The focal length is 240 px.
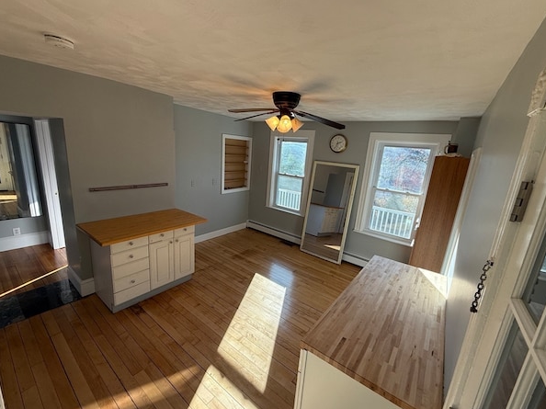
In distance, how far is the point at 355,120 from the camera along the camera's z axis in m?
3.64

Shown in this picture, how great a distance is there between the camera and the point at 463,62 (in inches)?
49.5

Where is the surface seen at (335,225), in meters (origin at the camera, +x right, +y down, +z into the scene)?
(1.11, 0.37, 4.12)

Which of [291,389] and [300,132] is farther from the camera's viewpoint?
[300,132]

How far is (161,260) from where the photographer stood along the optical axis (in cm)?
280

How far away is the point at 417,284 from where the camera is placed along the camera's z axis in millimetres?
2022

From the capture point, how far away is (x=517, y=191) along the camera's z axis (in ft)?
2.09

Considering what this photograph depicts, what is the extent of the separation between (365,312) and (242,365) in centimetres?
118

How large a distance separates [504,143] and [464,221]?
1010 millimetres

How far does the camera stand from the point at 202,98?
9.72ft

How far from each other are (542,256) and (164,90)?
323cm

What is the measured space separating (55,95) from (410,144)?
412 centimetres

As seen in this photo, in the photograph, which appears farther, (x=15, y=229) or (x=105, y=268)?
(x=15, y=229)

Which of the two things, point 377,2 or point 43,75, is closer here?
point 377,2

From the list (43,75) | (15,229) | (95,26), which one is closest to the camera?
(95,26)

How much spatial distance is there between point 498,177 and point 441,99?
1437 mm

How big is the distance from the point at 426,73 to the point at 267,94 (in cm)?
139

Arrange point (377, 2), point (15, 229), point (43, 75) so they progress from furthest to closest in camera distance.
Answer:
point (15, 229)
point (43, 75)
point (377, 2)

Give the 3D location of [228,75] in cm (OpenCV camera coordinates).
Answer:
(-35, -103, 190)

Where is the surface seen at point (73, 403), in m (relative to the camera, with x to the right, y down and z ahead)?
(-1.38, 1.38, 1.67)

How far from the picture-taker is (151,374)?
75.2 inches

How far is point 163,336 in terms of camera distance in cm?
227

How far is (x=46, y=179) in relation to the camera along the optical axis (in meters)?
3.60
